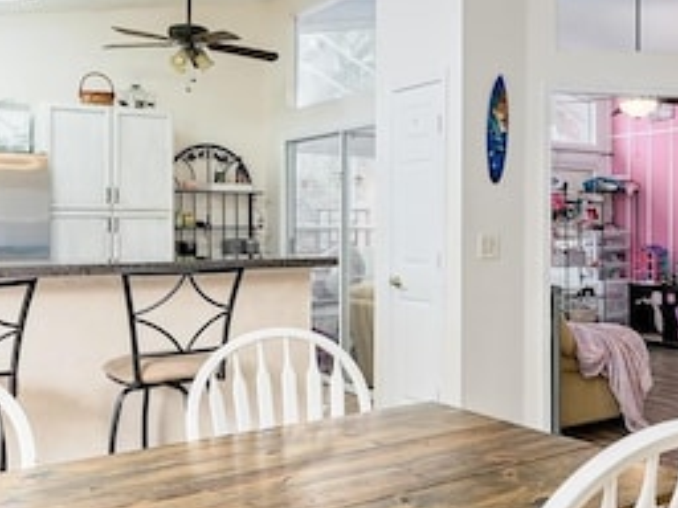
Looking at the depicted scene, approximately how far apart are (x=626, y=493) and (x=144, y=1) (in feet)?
19.4

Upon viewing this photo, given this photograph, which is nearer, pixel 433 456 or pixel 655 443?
pixel 655 443

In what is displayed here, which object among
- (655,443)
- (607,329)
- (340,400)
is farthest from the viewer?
(607,329)

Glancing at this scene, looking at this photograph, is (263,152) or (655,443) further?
(263,152)

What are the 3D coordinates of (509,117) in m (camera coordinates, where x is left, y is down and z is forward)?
(-0.91, -0.72, 4.24)

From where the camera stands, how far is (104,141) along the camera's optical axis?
6.20 meters

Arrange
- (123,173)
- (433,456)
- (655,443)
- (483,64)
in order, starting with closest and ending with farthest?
(655,443), (433,456), (483,64), (123,173)

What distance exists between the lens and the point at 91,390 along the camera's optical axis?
3168 millimetres

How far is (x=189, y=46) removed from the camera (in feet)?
17.8

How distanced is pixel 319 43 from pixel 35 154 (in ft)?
7.65

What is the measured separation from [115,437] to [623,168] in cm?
791

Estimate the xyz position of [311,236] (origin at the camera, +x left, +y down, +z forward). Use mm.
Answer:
(212, -147, 6739)

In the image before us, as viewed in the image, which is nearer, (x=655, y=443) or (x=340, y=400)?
(x=655, y=443)

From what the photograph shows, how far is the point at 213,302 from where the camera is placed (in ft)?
10.6

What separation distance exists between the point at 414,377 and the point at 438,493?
123 inches

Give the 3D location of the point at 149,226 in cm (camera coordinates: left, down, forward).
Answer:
(145, -22, 639)

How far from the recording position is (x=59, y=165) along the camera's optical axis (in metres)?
6.07

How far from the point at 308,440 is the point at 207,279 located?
167 cm

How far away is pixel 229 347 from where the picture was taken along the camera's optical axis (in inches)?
82.2

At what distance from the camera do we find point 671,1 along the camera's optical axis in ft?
20.0

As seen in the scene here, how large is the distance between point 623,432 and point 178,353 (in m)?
3.01

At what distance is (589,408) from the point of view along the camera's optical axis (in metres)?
4.76

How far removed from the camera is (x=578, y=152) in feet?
30.5
